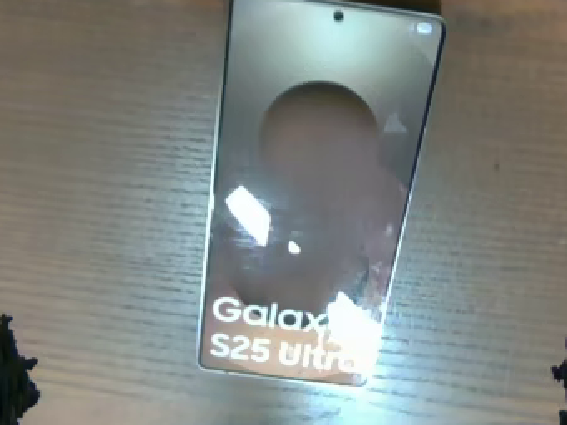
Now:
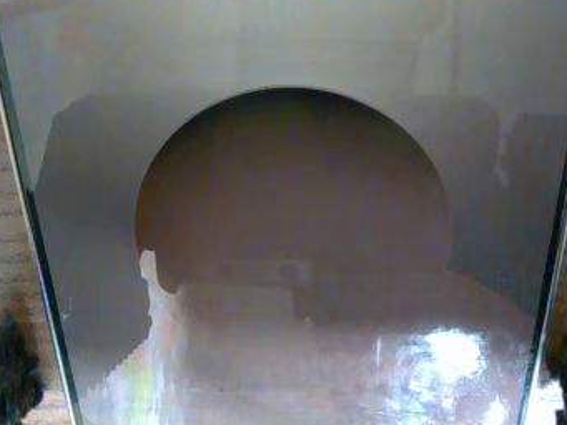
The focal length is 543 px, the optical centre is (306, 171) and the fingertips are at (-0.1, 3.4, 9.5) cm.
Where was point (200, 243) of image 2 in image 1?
[281, 138]
